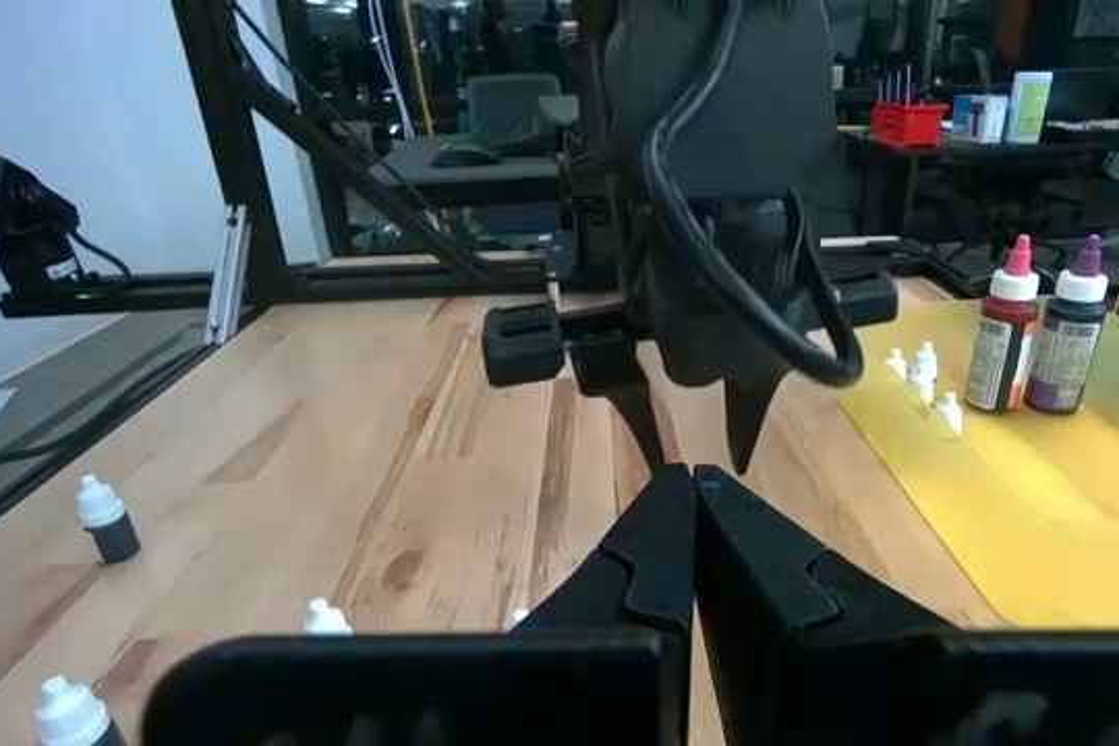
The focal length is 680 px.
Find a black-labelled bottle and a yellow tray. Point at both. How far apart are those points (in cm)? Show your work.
Black-labelled bottle: at (104, 517), depth ≈ 32.7 cm
Yellow tray: at (1088, 546), depth ≈ 27.1 cm
Offset across the image ≈ 44.0 cm
Depth offset = 32.7 − 27.1 = 5.6 cm
Distance = √(offset across the image² + depth offset²) = √(44.0² + 5.6²) = 44.4 cm
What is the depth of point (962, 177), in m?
2.829
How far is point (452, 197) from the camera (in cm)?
109.5
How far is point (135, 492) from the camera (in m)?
0.390
